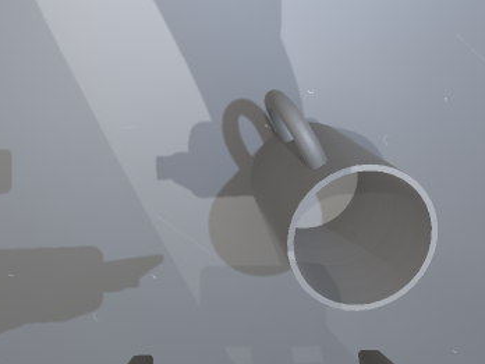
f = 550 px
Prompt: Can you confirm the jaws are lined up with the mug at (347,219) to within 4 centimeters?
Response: No

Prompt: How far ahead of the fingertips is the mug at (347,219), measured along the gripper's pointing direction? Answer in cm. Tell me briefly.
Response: The approach-axis offset between the TCP and the mug at (347,219) is 19.8 centimeters.

